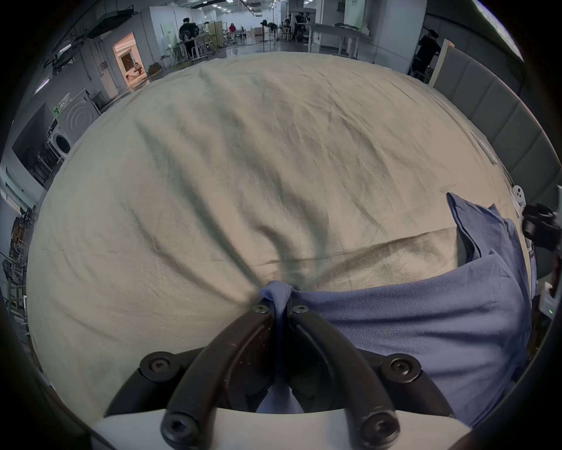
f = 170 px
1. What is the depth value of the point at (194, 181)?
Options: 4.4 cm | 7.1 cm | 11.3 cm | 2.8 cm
11.3 cm
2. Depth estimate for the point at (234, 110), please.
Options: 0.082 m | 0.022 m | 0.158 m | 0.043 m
0.158 m
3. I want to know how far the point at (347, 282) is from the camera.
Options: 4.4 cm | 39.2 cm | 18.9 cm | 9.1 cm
9.1 cm
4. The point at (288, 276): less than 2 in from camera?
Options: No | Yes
No
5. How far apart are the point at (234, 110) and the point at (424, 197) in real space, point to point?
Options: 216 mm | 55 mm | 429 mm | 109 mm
216 mm
